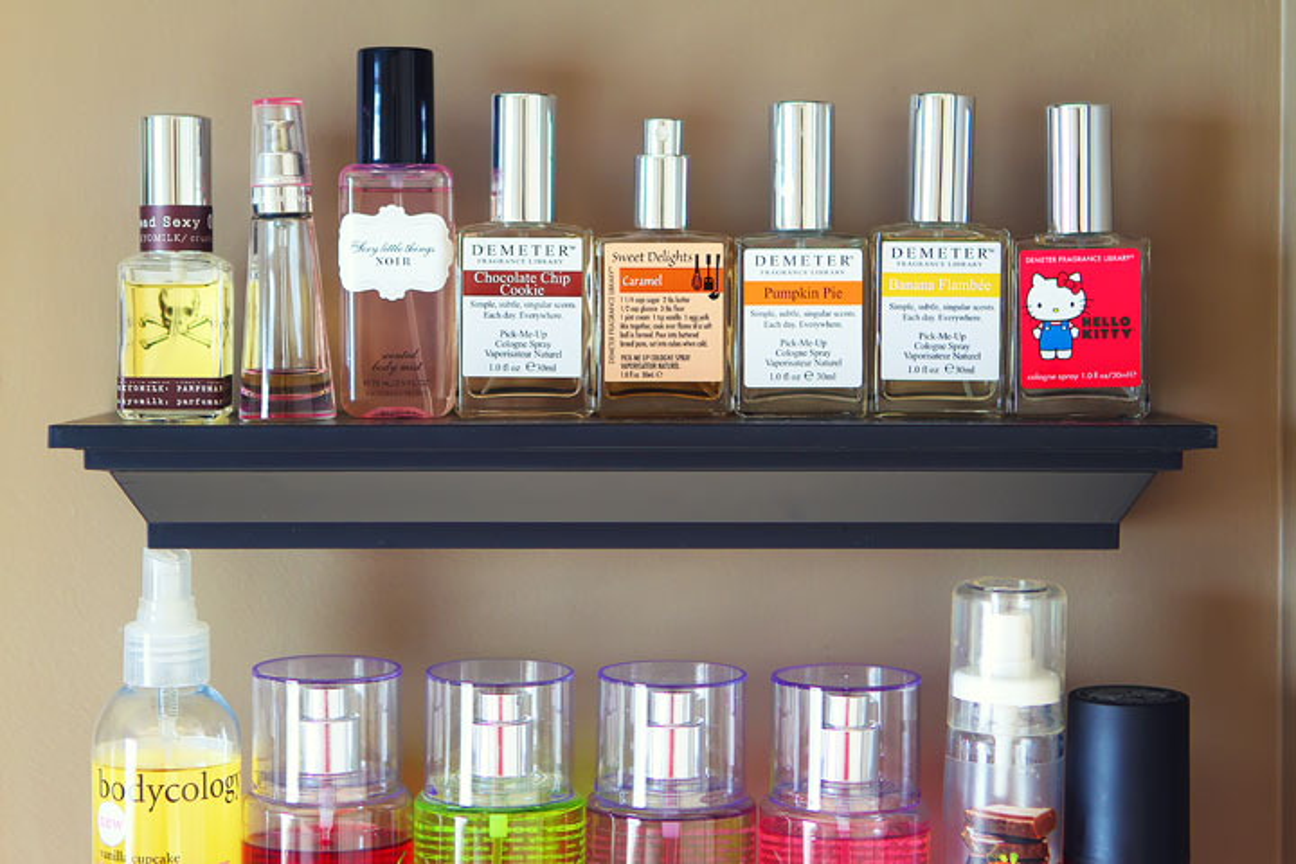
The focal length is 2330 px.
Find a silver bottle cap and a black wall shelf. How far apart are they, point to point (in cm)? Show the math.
Silver bottle cap: at (940, 157), depth ≈ 77.2 cm
Black wall shelf: at (634, 479), depth ≈ 77.0 cm
Difference across the image ≈ 14.7 cm
Depth difference = 77.2 - 77.0 = 0.2 cm
Total distance = √(difference across the image² + depth difference²) = √(14.7² + 0.2²) = 14.7 cm
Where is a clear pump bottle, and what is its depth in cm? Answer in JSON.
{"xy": [283, 279], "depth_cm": 76.8}
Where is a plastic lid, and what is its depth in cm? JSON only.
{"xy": [166, 627], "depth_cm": 75.9}
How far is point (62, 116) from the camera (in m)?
0.811
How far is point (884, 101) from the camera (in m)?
0.809
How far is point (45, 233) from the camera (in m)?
0.813
